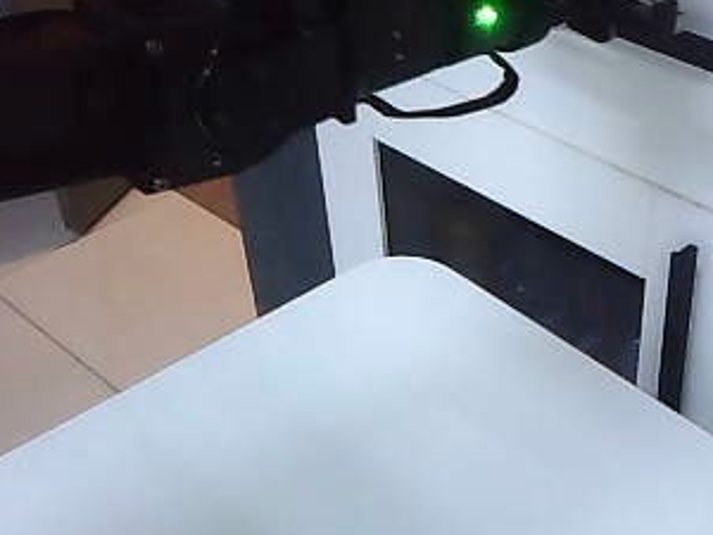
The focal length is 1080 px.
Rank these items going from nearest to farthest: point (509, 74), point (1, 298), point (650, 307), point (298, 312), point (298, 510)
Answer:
point (509, 74) < point (298, 510) < point (650, 307) < point (298, 312) < point (1, 298)

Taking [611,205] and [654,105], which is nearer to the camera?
[654,105]

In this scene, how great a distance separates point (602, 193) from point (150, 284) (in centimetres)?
138.1

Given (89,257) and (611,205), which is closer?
(611,205)

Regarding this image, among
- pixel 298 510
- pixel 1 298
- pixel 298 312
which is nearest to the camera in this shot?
pixel 298 510

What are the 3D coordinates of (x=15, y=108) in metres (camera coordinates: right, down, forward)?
(-0.107, -0.051, 0.364)

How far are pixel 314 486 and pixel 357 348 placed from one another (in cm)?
11.7

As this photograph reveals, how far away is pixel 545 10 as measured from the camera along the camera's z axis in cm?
46.3

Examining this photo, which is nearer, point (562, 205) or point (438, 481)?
point (438, 481)

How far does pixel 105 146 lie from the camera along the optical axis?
1.270 feet

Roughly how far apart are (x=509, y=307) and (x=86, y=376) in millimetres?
1169

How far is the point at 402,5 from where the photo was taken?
42.5cm

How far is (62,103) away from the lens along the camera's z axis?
37.2 centimetres

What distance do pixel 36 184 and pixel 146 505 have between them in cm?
28.1

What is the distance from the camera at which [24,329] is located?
1871 millimetres

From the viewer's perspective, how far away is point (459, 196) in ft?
2.537

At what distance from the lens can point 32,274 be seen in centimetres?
198.6

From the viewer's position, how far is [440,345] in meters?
0.698

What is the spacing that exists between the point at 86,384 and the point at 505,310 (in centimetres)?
115.8

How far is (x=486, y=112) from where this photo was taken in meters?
0.704

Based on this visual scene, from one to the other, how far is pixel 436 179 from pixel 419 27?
35.3cm

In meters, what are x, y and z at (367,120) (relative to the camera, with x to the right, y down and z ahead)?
(0.008, -0.111, 0.818)

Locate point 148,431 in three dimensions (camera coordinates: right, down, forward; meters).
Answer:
(-0.121, 0.097, 0.661)
